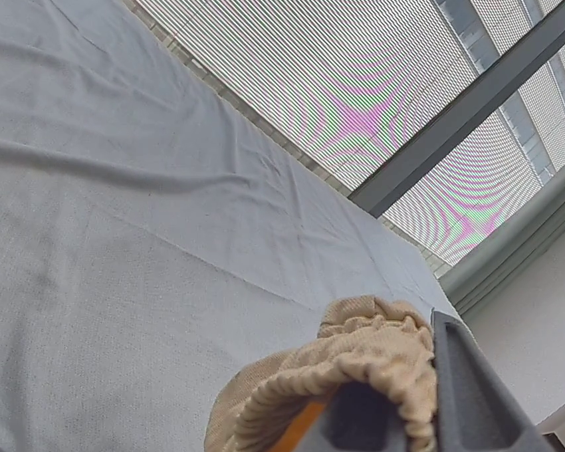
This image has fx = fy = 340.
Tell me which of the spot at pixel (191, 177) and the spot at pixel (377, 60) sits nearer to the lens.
The spot at pixel (191, 177)
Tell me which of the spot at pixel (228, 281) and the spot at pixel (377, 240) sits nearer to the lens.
The spot at pixel (228, 281)
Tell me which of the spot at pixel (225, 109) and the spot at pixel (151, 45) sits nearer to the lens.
The spot at pixel (151, 45)
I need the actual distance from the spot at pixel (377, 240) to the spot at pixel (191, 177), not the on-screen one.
76.5 centimeters
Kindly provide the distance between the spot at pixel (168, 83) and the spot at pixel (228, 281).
51.5 centimeters
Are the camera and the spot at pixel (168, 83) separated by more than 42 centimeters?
Yes
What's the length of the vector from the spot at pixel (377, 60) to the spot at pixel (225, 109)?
59.8 centimeters
